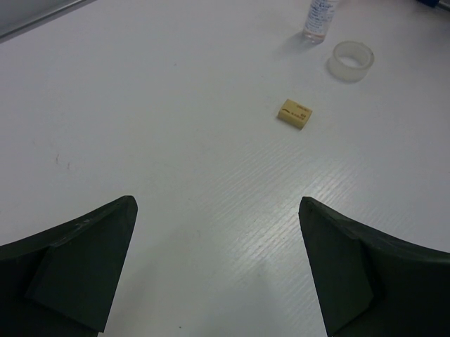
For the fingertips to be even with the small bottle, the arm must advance 27.5 centimeters.
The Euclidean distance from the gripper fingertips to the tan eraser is 19.2 centimeters.
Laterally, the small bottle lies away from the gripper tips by 12.1 centimeters to the right.
